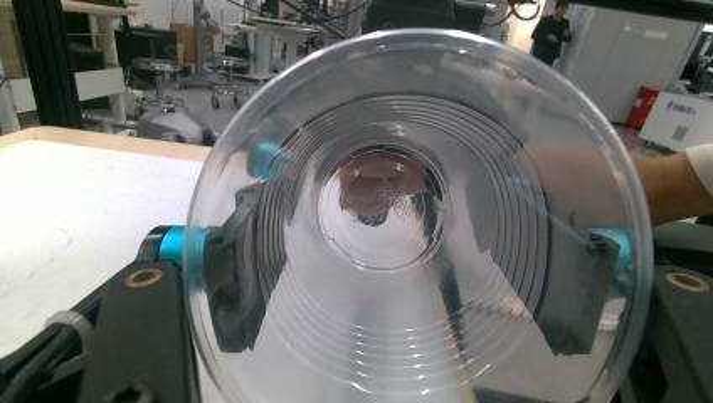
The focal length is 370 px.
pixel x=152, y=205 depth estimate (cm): 37.7
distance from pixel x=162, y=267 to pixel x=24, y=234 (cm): 33.5
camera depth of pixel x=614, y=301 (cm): 7.2
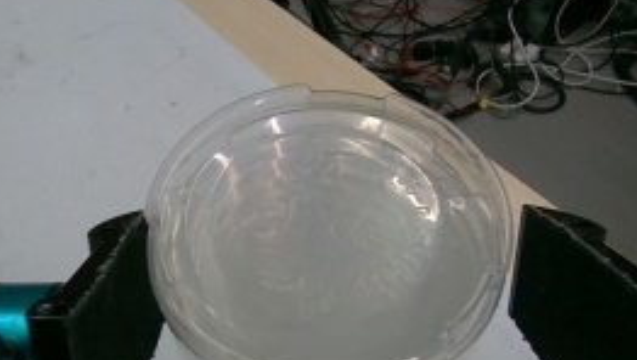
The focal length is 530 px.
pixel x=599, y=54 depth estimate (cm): 139.3
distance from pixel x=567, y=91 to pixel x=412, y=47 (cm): 39.2
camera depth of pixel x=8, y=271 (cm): 27.1
